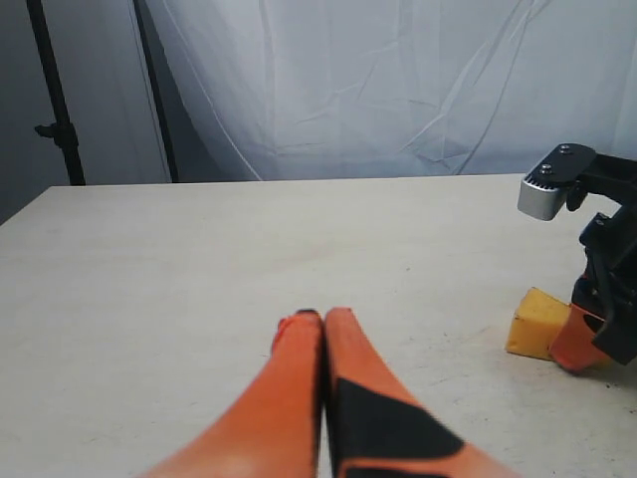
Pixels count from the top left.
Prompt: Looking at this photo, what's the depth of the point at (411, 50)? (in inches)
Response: About 25.8 inches from the camera.

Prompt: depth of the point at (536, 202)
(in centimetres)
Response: It's 31.6 centimetres away.

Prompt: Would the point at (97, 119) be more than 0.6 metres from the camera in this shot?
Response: Yep.

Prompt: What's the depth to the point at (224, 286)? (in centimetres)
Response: It's roughly 46.3 centimetres from the lens.

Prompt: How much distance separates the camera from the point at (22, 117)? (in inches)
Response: Depth: 32.4 inches.

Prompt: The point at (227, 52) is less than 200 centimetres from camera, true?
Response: Yep.

